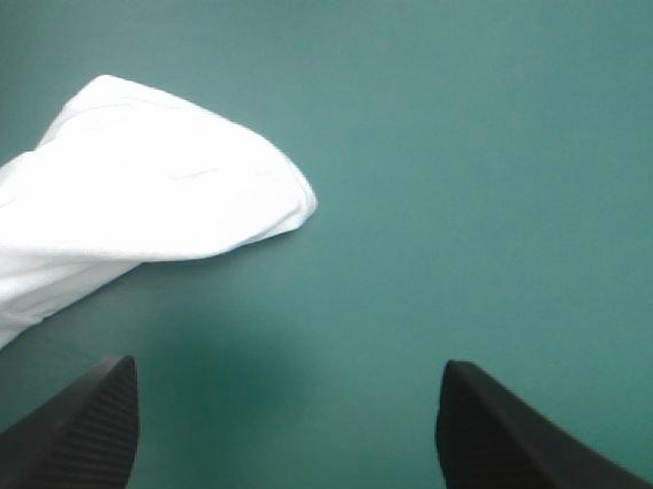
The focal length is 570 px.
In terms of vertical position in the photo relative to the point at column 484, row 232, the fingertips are further down.
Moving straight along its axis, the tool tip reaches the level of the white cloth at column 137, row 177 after 4.7 inches.
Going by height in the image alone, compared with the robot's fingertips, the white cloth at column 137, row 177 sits higher.
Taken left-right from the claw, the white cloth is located 2.4 inches left.
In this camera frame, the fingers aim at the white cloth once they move up.
